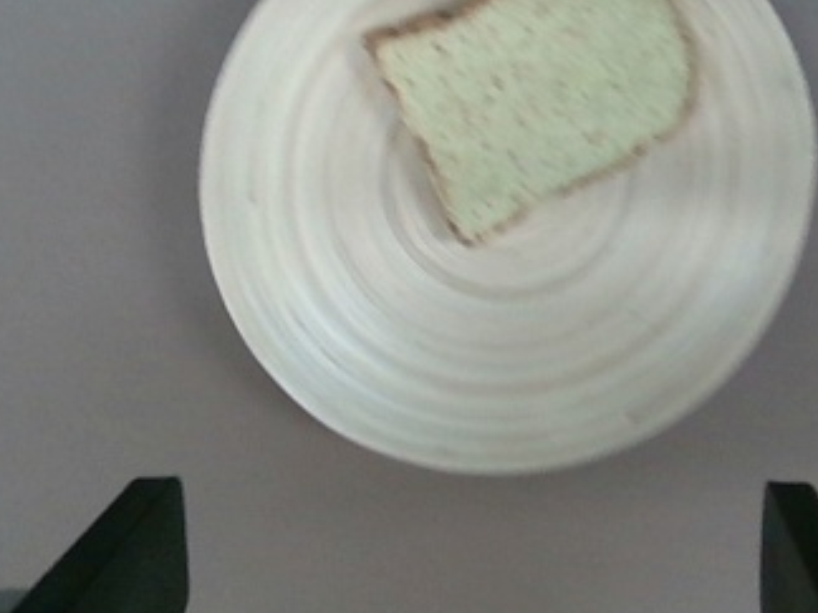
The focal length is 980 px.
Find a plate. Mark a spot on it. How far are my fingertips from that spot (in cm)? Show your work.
Where the fingertips would meet: at (474, 539), depth ≈ 16.4 cm
Plate: at (546, 346), depth ≈ 52.1 cm
Forward = object depth − fingertip depth = 52.1 − 16.4 = 35.7 cm
Right of the fingertips ≈ 1.6 cm
Down from the fingertips ≈ 3.2 cm
Straight-line distance = √(forward² + right² + down²) = √(35.7² + 1.6² + 3.2²) = 35.9 cm
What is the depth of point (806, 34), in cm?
53.9
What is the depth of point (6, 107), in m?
0.45
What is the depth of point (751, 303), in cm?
52.5
